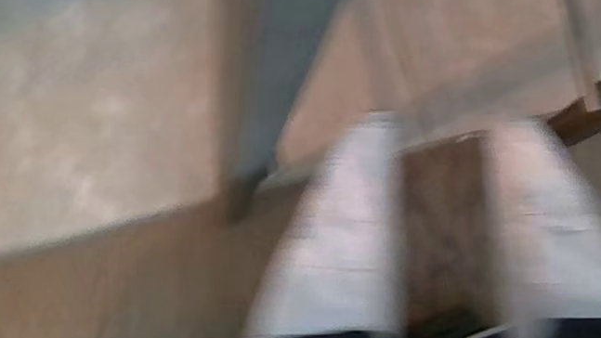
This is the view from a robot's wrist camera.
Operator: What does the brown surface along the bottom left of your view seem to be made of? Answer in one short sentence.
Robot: It looks like wood or a wood-like material, though the blur makes it hard to be sure.
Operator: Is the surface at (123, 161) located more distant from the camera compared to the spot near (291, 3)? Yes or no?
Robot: yes
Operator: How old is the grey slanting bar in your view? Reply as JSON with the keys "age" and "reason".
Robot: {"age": null, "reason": "The photo doesn't show how old the bar is."}
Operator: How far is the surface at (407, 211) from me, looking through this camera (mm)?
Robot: That's 614 millimeters.
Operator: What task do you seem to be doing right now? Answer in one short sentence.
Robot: The view is too blurred to tell the task, though the blur suggests that the camera is moving.
